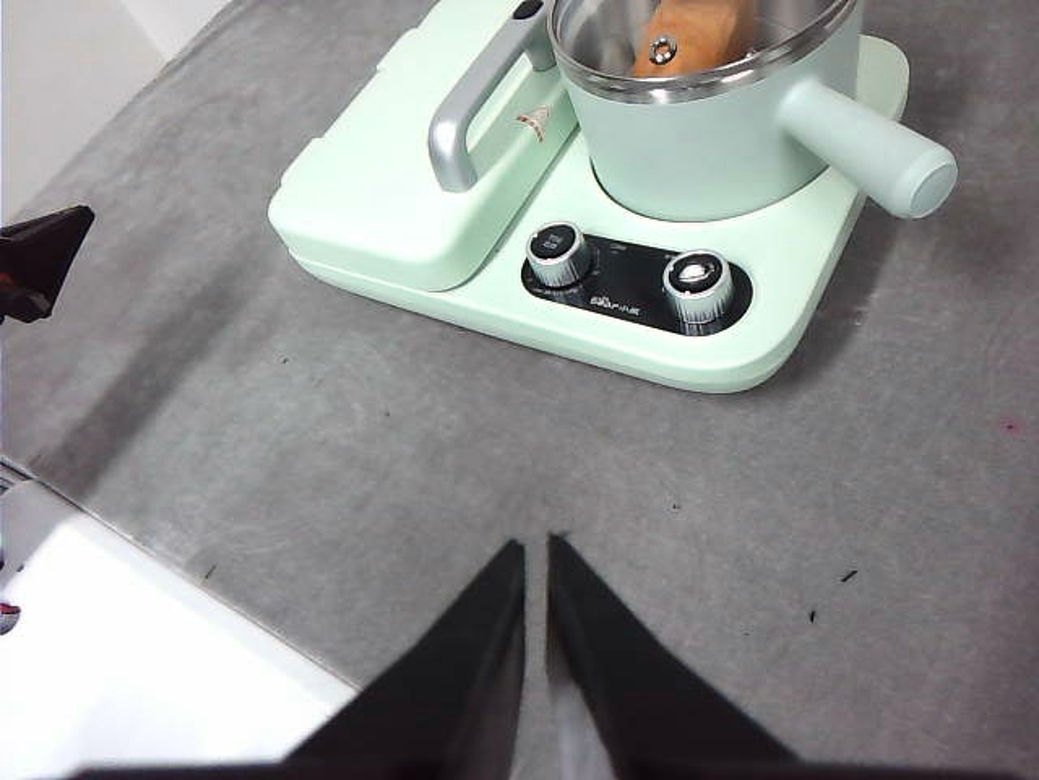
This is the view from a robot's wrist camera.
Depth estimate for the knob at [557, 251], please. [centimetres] The knob at [557, 251] sits about 40.8cm away.
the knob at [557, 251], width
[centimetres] Around 3.2cm across.
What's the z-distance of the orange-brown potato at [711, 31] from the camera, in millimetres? It's 376mm away.
